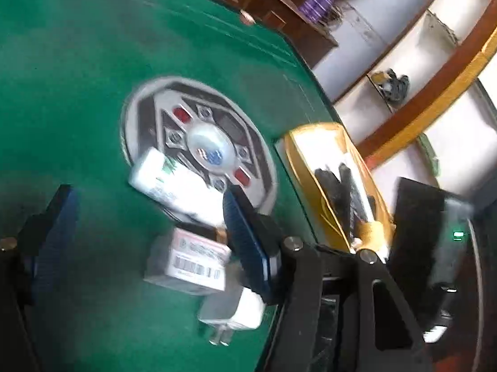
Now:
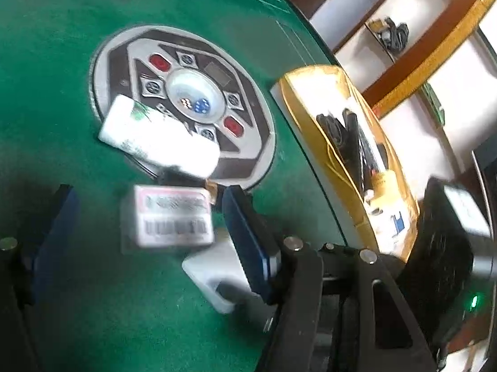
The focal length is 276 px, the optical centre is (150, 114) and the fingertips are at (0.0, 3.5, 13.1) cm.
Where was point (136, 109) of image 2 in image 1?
[166, 165]
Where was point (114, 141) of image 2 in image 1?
[144, 188]
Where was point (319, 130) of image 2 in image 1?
[315, 184]
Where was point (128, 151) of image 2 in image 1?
[155, 198]
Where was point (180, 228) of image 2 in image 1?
[197, 269]
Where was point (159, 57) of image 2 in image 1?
[181, 109]
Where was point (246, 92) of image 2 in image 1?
[254, 145]
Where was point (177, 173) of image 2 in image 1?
[194, 219]
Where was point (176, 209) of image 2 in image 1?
[194, 253]
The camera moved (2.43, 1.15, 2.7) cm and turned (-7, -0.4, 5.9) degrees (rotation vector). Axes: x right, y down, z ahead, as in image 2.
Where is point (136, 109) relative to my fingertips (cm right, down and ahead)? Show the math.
Same point in image 1: (166, 165)
Lens distortion: small
With the camera's turn undone = (166, 165) rotated by (7, 0.4, -5.9) degrees = (171, 129)
Shift in x = 171 - 136 = 35 px
Pixels from centre = 171 - 150 = 21 px
Depth = (focal length × move right - pixels from centre × move ahead) / shift = (276 × 2.43 - 21 × 2.7) / 35 = (670.68 - 56.7) / 35 = 613.98 / 35 = 17.5 cm
Right of the camera = (x - centre x) × depth / focal length = (136 - 150) × 17.5 / 276 = -0.9 cm
Down from the camera = (y - centre y) × depth / focal length = (109 - 114) × 17.5 / 276 = -0.3 cm
Offset = (right, down, depth) - fingertips = (-0.9, -0.3, 17.5) - (0.0, 3.5, 13.1) = (-0.9, -3.8, 4.4) cm
Between the fingers? no
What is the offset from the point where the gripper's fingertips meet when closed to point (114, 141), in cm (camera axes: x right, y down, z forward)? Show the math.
Same point in image 1: (144, 188)
Lens distortion: small
With the camera's turn undone = (144, 188) rotated by (7, 0.4, -5.9) degrees = (152, 153)
Shift in x = 152 - 114 = 38 px
Pixels from centre = 152 - 150 = 2 px
Depth = (focal length × move right - pixels from centre × move ahead) / shift = (276 × 2.43 - 2 × 2.7) / 38 = (670.68 - 5.4) / 38 = 665.28 / 38 = 17.5 cm
Right of the camera = (x - centre x) × depth / focal length = (114 - 150) × 17.5 / 276 = -2.3 cm
Down from the camera = (y - centre y) × depth / focal length = (141 - 114) × 17.5 / 276 = 1.7 cm
Offset = (right, down, depth) - fingertips = (-2.3, 1.7, 17.5) - (0.0, 3.5, 13.1) = (-2.3, -1.8, 4.4) cm
Between the fingers? no
